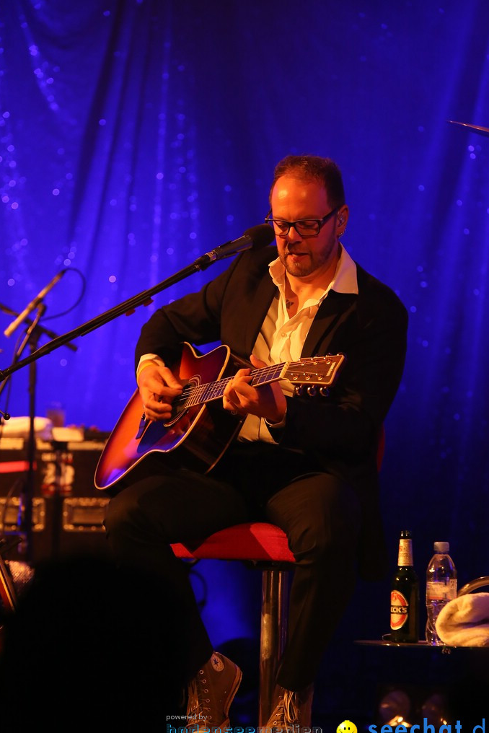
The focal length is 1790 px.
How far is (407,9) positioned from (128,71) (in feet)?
5.40

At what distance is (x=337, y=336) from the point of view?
5.30 m

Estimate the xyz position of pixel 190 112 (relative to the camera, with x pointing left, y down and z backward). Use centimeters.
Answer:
(26, -122, -855)

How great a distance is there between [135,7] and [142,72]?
1.07 ft

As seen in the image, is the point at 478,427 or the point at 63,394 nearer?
the point at 478,427

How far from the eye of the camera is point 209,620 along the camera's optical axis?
26.4ft

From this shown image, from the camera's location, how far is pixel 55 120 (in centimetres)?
898

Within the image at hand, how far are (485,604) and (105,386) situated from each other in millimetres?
3943

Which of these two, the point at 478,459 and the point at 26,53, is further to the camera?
the point at 26,53

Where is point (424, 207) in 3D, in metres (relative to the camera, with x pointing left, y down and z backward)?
(-0.76, -0.67, -7.58)

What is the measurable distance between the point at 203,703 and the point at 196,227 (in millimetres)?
4028

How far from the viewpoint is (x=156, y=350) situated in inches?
237

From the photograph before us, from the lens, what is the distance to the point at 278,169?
5.76m

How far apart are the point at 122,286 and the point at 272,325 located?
121 inches

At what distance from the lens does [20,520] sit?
816cm

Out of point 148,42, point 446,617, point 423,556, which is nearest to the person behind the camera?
point 446,617

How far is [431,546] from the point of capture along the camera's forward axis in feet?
24.1

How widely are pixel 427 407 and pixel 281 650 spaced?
2.48 metres

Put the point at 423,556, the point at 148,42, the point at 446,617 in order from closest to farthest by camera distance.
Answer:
the point at 446,617, the point at 423,556, the point at 148,42

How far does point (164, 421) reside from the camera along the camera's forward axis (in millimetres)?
5657

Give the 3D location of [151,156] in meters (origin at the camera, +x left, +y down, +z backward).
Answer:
(0.46, -1.03, -8.73)

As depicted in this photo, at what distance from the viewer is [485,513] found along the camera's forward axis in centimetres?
728

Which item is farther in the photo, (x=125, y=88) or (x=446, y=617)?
(x=125, y=88)
